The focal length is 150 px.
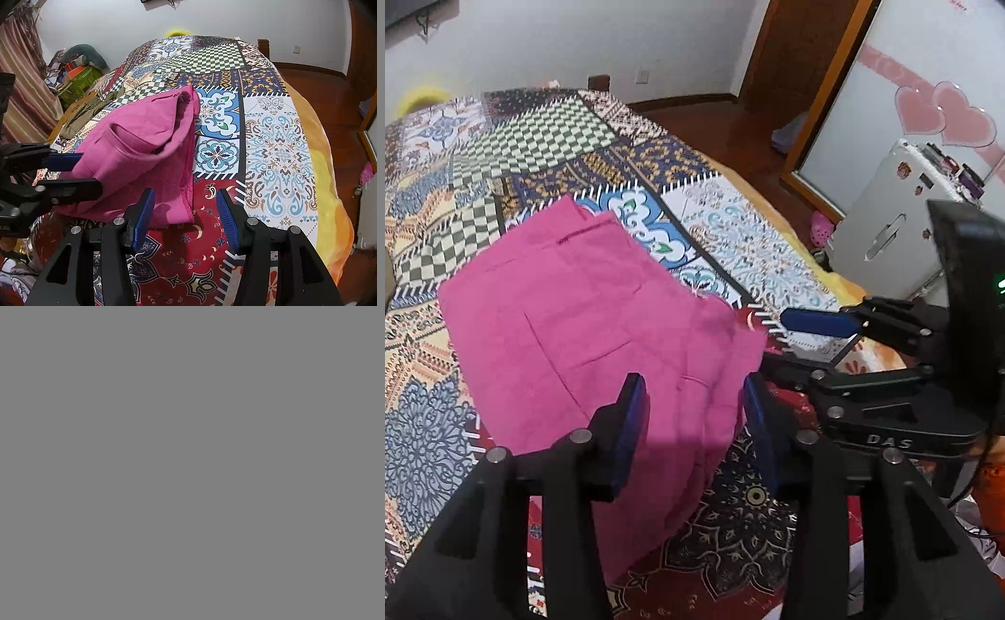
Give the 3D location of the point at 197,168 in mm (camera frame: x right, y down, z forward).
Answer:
(12, 20, 194)

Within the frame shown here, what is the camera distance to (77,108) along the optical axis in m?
0.729

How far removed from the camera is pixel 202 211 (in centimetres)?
15.3

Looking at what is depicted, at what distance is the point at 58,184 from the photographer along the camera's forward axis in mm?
72

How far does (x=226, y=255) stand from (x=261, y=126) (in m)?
0.188

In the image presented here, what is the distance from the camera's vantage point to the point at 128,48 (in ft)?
4.060

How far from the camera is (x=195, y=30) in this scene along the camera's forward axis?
3.565 feet

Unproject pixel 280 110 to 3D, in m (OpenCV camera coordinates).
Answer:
(0.158, -0.074, 0.218)

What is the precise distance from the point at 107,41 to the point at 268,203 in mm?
1890

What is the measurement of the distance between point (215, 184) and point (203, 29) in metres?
1.515

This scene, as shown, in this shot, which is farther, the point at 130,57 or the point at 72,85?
the point at 72,85

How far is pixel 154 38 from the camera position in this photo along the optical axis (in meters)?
1.167

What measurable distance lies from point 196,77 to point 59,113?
1778 mm

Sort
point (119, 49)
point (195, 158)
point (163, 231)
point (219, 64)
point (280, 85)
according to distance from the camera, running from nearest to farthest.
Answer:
point (163, 231), point (195, 158), point (280, 85), point (219, 64), point (119, 49)

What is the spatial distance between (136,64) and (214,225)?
687 millimetres

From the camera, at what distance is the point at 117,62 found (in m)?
1.367

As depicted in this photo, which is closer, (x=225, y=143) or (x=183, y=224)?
(x=183, y=224)

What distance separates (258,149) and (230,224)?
137 mm

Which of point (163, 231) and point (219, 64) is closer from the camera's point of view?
point (163, 231)

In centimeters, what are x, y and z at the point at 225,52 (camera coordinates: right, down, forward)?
(12.7, -33.4, 41.2)

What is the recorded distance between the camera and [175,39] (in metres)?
0.602

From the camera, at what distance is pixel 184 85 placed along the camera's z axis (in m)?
0.339

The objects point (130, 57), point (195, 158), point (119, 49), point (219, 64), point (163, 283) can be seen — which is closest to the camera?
point (163, 283)
